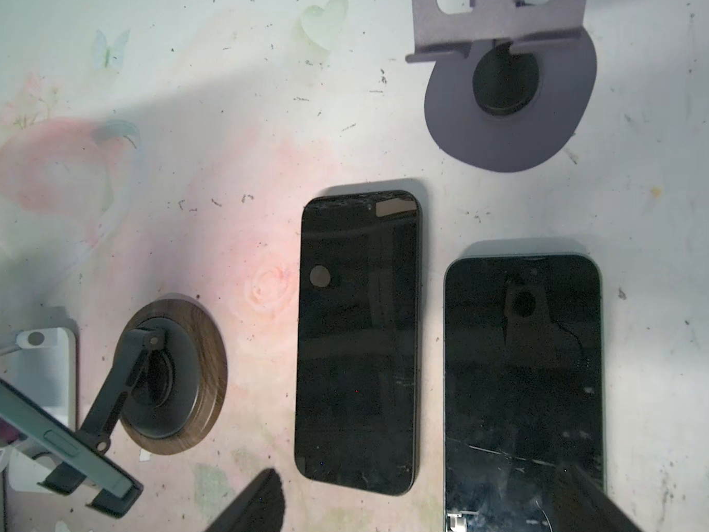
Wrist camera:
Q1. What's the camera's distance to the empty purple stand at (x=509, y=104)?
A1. 173 mm.

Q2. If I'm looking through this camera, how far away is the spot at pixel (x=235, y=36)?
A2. 265 mm.

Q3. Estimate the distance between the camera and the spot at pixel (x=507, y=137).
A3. 174 mm.

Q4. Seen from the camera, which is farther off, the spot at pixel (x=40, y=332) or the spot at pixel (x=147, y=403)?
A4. The spot at pixel (x=40, y=332).

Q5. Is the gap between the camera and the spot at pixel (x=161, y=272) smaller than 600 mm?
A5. Yes.

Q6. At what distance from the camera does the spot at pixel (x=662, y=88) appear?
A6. 146 mm.

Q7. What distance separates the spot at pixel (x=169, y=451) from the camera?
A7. 245 mm.

